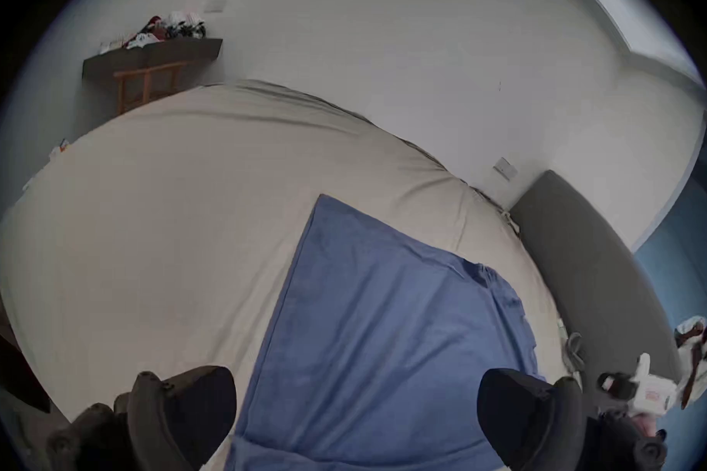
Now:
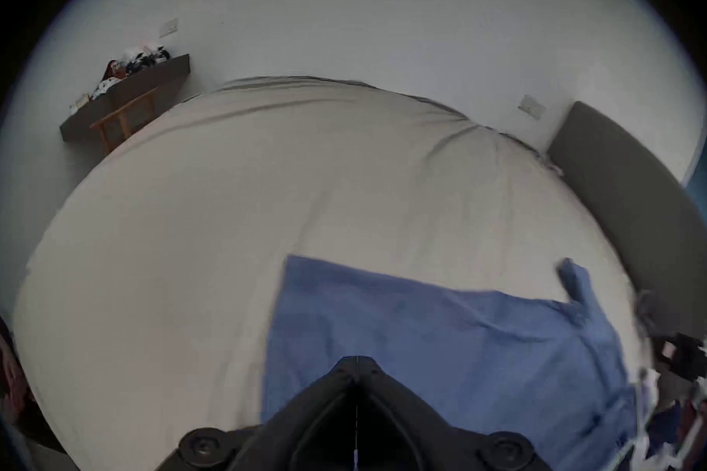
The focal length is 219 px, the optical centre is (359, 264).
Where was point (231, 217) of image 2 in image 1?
[255, 207]
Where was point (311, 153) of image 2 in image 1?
[316, 174]
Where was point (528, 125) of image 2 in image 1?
[498, 184]
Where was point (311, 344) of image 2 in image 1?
[305, 301]
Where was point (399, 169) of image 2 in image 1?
[378, 203]
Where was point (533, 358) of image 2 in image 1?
[454, 349]
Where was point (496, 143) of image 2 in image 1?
[464, 195]
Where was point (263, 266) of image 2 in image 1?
[277, 246]
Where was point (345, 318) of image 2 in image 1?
[328, 290]
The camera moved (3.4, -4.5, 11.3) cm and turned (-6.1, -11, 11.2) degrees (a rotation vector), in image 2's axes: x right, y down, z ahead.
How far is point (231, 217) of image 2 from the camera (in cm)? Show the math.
In image 1: (255, 207)
Lens distortion: too large to triangulate
Depth ≈ 24.9 cm
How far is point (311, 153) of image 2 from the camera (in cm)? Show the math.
In image 1: (316, 174)
Lens distortion: too large to triangulate
Depth ≈ 36.3 cm
